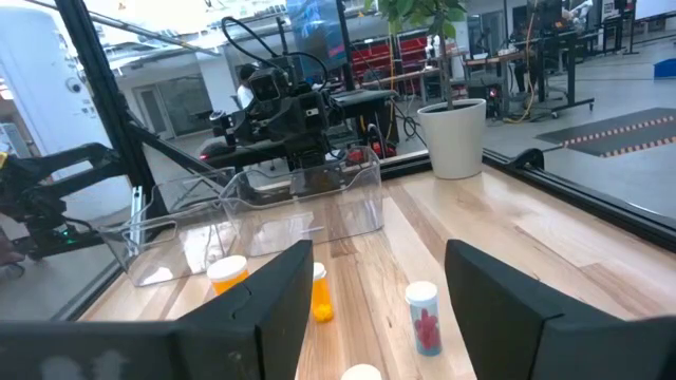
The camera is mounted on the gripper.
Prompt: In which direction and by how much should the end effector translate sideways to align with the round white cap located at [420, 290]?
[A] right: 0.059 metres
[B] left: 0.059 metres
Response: A

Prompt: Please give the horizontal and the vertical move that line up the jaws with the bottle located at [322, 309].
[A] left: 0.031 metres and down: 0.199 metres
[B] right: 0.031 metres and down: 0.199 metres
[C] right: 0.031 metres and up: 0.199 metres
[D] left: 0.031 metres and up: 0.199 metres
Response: A

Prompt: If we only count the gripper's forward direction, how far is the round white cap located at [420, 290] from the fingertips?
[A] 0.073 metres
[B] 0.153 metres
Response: B

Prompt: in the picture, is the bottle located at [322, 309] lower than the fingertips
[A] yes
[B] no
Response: A

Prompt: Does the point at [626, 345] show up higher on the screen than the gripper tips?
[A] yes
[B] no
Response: B

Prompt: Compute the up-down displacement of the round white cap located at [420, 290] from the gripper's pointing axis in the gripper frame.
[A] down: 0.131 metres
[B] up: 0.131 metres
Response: A

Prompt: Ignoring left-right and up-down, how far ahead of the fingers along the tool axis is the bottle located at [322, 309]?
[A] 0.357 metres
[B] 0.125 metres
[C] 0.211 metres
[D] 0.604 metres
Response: C

